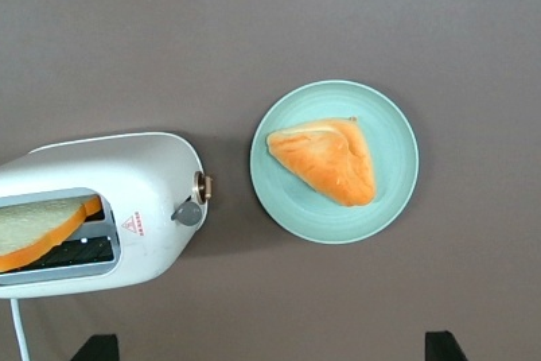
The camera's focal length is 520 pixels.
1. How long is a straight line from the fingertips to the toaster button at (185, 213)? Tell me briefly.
Distance from the claw tips to the toaster button at (185, 213) is estimated at 36.6 cm.
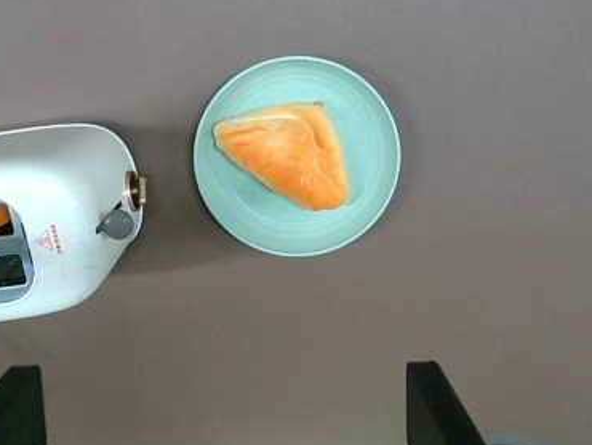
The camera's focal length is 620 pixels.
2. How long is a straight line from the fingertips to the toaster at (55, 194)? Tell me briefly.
Distance from the claw tips to the toaster at (55, 194) is estimated at 34.9 cm.
